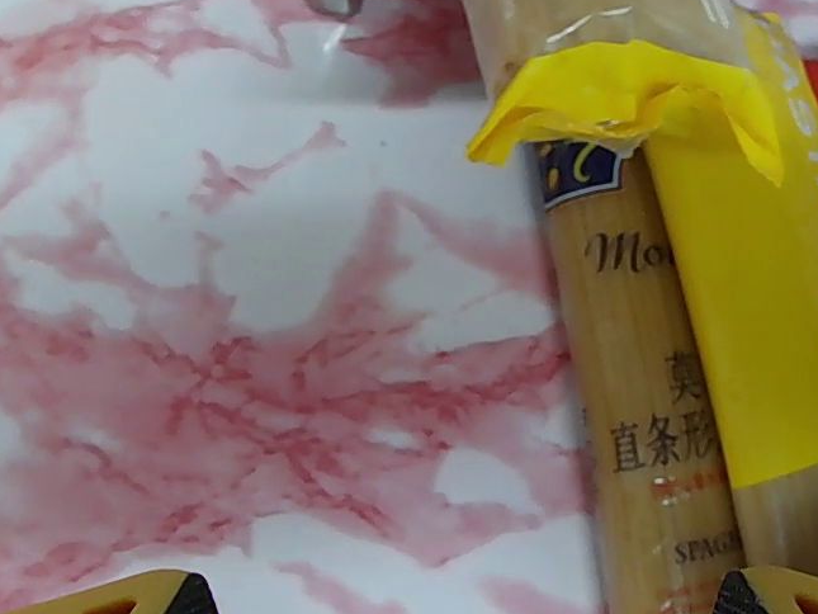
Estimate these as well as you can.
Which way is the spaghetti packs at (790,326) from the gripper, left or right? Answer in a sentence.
The spaghetti packs at (790,326) are positioned to the gripper's right.
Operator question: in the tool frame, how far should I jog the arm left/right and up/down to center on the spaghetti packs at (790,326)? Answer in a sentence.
In the gripper's own frame, pointing the fingers straight at the spaghetti packs at (790,326) calls for a shift of 10.5 centimeters right and 5.6 centimeters down.
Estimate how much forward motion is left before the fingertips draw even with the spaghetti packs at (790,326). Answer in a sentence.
The forward offset of the spaghetti packs at (790,326) from the gripper's fingertips along the gripper's pointing direction is 12.3 centimeters.
